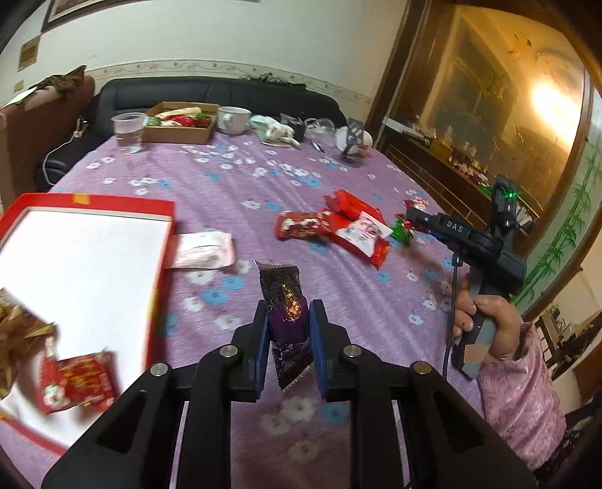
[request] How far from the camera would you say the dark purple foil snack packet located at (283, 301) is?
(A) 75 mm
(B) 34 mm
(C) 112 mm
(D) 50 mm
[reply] C
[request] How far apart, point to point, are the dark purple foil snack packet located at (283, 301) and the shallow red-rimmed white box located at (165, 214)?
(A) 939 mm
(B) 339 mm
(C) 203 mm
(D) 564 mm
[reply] C
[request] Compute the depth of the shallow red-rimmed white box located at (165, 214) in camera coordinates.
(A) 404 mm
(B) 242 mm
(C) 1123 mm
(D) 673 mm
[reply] B
